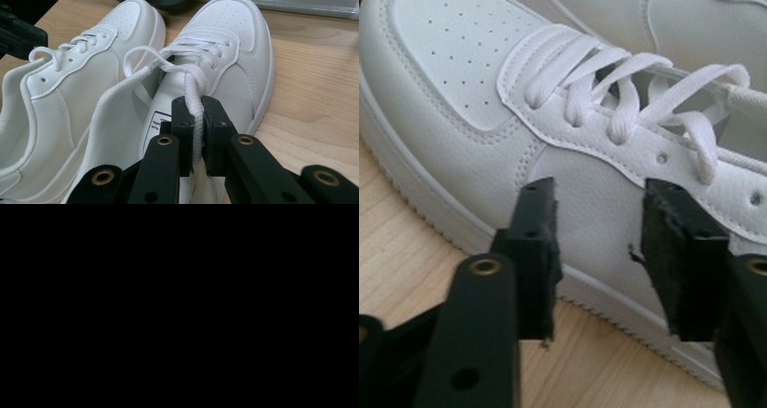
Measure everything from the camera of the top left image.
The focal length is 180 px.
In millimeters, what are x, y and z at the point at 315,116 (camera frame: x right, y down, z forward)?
(123, 14, 165)

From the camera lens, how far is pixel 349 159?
5.67 inches

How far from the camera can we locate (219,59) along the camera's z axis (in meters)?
0.14

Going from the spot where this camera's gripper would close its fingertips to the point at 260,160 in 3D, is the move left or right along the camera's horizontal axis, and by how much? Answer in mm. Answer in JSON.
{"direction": "right", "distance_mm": 18}

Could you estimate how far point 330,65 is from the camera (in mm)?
180

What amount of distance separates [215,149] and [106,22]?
21.9 cm

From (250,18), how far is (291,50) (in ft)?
0.22

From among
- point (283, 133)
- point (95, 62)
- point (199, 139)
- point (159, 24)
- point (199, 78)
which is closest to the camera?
point (199, 139)

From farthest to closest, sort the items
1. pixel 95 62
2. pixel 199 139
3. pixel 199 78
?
pixel 95 62 > pixel 199 78 > pixel 199 139

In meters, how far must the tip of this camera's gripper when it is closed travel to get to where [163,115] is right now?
0.02

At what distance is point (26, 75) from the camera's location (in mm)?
156

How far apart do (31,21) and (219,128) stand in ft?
2.33

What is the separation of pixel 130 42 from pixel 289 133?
19.2 centimetres

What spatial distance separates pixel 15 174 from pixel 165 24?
25.6 cm

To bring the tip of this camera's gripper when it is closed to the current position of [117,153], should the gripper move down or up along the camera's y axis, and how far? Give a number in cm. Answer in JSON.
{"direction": "down", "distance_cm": 2.8}

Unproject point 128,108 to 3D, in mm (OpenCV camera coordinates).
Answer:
(-34, 4, 125)

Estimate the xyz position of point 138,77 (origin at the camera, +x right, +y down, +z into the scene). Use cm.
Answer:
(-2.6, -1.5, 11.6)

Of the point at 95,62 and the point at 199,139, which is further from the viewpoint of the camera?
the point at 95,62

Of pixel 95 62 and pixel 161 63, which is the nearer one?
pixel 161 63

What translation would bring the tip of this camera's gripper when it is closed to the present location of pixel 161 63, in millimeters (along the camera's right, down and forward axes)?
(-21, -34, 21)

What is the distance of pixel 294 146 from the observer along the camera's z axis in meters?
0.16

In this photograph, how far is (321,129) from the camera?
6.25 inches

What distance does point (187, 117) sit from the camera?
0.09 meters

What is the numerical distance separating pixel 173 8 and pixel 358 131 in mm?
241

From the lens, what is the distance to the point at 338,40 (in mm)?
189

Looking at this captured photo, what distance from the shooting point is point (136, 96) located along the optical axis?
0.432 ft

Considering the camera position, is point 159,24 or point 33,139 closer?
point 33,139
